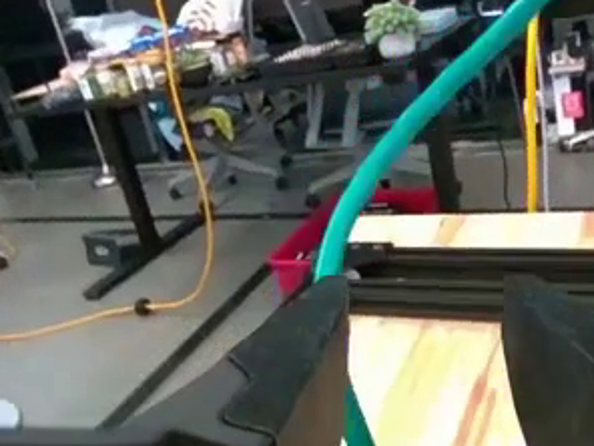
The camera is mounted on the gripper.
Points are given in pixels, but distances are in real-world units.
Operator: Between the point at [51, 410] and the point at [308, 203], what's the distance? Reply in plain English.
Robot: 1.47 m or so.
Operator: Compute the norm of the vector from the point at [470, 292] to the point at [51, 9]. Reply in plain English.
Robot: It's about 3.90 m.
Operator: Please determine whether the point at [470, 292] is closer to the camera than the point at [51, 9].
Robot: Yes.
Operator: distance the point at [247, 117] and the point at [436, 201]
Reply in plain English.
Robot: My estimate is 1.50 m.
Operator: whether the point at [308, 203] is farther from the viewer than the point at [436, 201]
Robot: Yes.
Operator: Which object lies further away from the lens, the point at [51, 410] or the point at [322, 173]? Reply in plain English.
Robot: Looks like the point at [322, 173].
